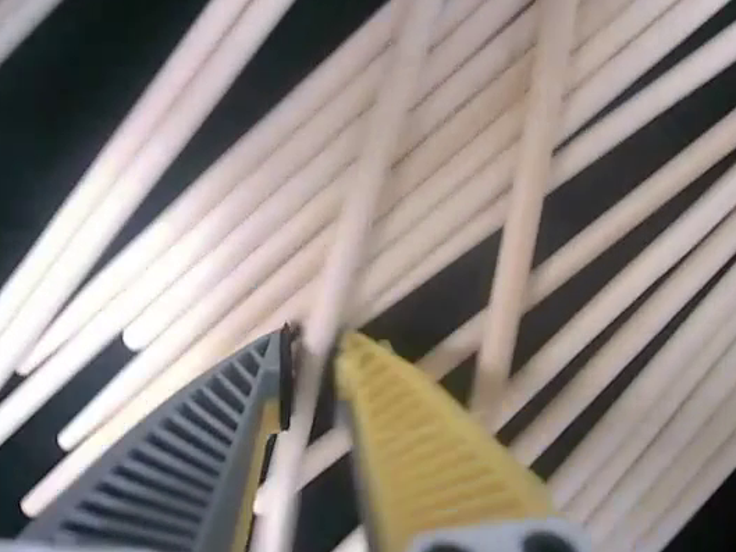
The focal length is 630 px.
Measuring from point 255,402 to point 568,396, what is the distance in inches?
2.68

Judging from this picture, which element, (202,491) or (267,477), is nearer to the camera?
(202,491)

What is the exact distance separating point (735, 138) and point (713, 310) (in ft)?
0.113

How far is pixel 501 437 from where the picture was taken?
0.454 feet

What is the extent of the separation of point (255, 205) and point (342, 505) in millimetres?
68

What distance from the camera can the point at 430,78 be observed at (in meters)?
0.125

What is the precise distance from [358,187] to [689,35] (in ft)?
0.230

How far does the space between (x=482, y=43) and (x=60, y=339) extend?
0.107 m

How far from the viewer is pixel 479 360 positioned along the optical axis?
13.4 cm

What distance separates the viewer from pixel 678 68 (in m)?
0.123

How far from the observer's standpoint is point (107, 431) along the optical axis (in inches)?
5.44

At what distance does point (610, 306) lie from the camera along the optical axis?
13.1 centimetres

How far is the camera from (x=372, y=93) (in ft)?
0.414

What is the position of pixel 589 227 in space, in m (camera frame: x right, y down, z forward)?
(0.045, -0.010, 0.129)

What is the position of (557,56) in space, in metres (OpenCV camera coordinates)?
(0.036, -0.042, 0.122)

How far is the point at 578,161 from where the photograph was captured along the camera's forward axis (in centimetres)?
12.7

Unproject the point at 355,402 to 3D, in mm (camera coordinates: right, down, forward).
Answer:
(-2, 22, 112)

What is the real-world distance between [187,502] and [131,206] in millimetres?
68

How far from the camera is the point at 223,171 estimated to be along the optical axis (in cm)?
12.9

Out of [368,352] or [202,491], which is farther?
[368,352]

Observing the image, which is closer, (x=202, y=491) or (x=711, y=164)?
(x=202, y=491)
